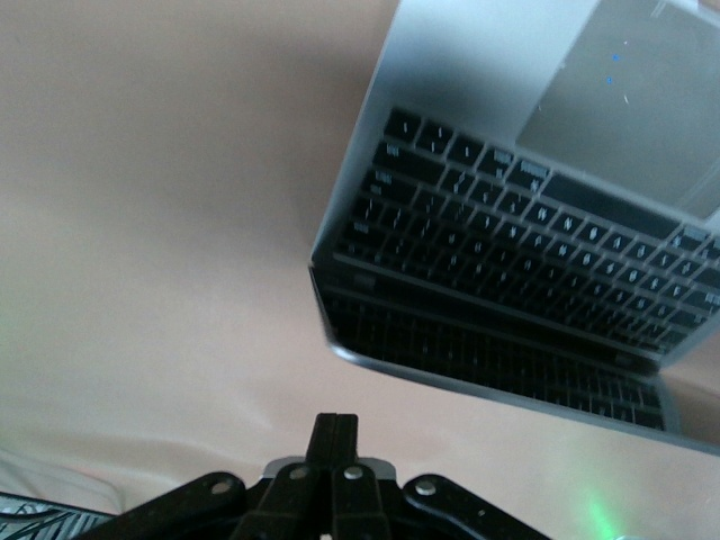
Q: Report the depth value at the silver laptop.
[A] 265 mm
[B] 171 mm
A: [A] 265 mm
